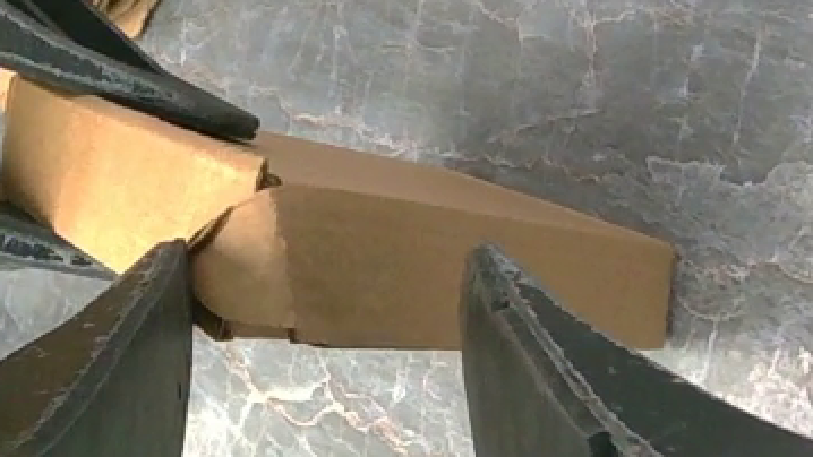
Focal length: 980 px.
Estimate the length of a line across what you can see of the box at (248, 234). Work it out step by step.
Physical size ≈ 15.0 cm
Edge pixels: (3, 183), (663, 322)
Apparent size = sqrt((663 - 3)^2 + (322 - 183)^2) = 674 px
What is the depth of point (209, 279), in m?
0.15
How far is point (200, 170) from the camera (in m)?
0.15
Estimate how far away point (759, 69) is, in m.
0.23
